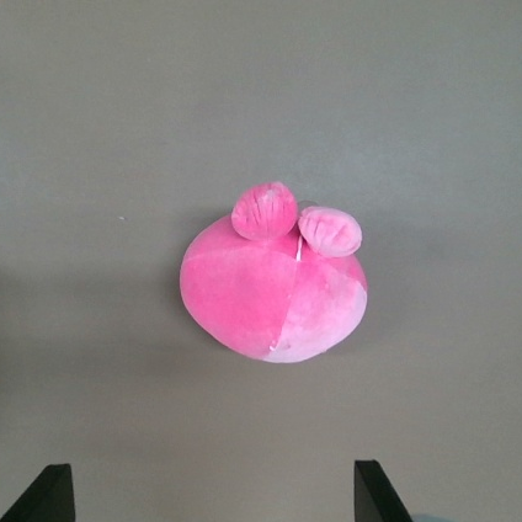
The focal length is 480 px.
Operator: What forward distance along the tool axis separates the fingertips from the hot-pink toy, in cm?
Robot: 26.1 cm.
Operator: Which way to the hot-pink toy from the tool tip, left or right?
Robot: Right.
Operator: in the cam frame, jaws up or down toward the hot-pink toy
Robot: Up.
